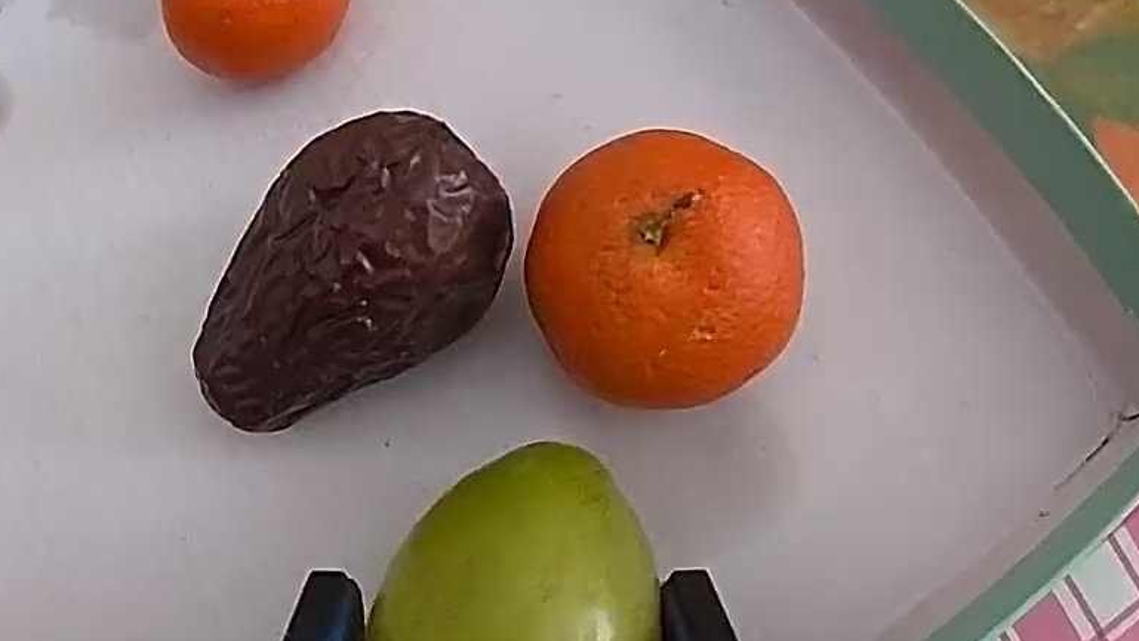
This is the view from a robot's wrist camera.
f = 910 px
Prompt: The wrinkled brown avocado stays where it is. Does the stemmed orange seen at [665, 267] need to be moved left or right to reach it?
Response: left

Prompt: Is the stemmed orange seen at [665, 267] over 50 mm across? Return a boolean.
Response: false

